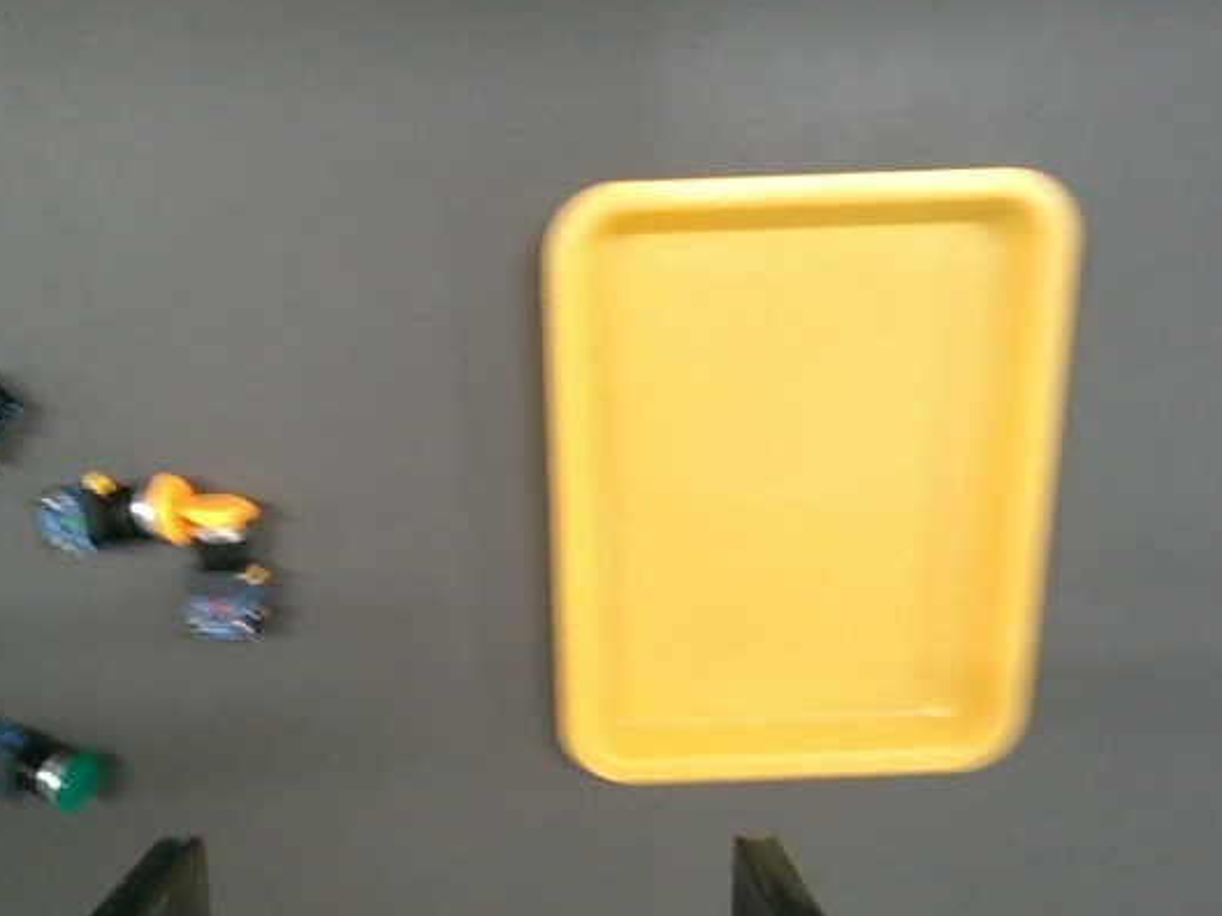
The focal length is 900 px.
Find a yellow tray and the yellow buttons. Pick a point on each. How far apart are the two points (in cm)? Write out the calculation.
Yellow tray: at (808, 471), depth ≈ 50.7 cm
Yellow buttons: at (191, 511), depth ≈ 49.9 cm
Offset in the image plane ≈ 34.7 cm
Depth offset = 50.7 − 49.9 = 0.8 cm
Distance = √(offset in the image plane² + depth offset²) = √(34.7² + 0.8²) = 34.7 cm
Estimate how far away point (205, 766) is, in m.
0.567
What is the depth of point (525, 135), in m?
0.466
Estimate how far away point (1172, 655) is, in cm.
53.3
